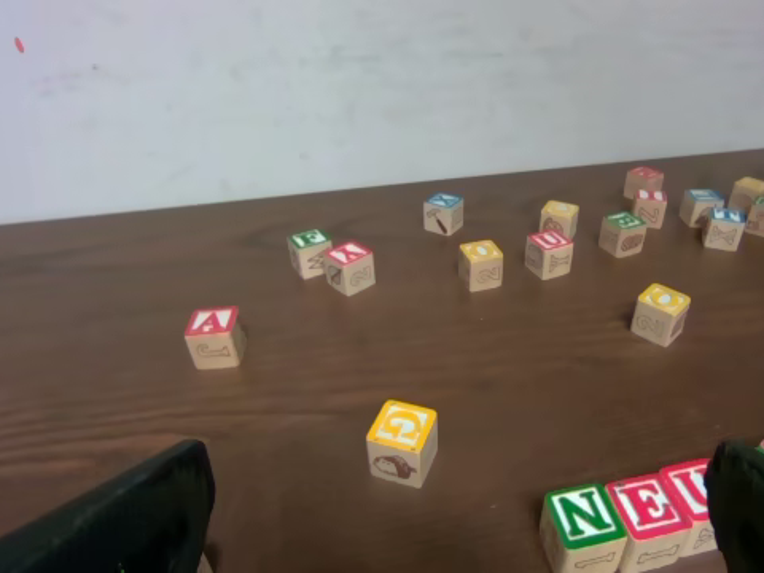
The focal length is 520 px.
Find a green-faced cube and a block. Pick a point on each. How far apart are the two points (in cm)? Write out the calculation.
Green-faced cube: at (309, 244), depth: about 44.0 cm
Block: at (405, 430), depth: about 27.3 cm
Gap in the image plane: about 14.9 cm
Depth gap = 44.0 - 27.3 = 16.7 cm
Straight-line distance = sqrt(gap in the image plane^2 + depth gap^2) = sqrt(14.9^2 + 16.7^2) = 22.4 cm
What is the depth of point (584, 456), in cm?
29.7
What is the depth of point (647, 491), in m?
0.24
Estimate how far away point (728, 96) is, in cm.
68.1
